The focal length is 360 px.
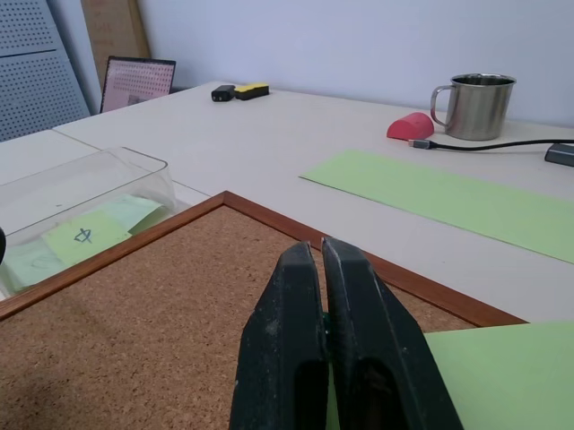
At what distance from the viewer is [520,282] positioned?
234 mm

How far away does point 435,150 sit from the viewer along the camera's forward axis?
1.444 ft

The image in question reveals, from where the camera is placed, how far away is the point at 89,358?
18.9 centimetres

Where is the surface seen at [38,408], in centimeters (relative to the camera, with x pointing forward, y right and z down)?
(16.7, -11.8, 9.3)

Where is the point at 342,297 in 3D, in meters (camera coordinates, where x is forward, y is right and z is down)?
(0.069, 0.011, 0.016)

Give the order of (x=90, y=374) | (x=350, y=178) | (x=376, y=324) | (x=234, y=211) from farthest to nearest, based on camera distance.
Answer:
1. (x=350, y=178)
2. (x=234, y=211)
3. (x=90, y=374)
4. (x=376, y=324)

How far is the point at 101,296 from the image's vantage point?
0.232 metres

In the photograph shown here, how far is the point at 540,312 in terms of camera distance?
0.212 metres

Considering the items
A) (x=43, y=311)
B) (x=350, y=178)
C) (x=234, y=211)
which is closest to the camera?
(x=43, y=311)

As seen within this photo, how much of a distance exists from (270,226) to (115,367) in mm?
151

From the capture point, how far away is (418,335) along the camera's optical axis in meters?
0.066

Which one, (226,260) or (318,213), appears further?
(318,213)

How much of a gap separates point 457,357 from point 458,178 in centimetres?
33.4

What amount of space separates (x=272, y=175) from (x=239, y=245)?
0.152 meters

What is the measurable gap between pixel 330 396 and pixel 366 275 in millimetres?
25

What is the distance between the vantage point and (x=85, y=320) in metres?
0.214

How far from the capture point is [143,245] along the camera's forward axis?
27.8 cm

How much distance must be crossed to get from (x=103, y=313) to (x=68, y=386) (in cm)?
4.9

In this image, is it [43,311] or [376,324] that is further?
[43,311]

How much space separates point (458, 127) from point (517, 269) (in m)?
0.283

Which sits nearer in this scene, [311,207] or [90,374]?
[90,374]

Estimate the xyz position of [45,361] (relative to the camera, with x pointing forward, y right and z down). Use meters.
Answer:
(0.190, -0.130, 0.080)

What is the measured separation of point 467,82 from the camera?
486mm
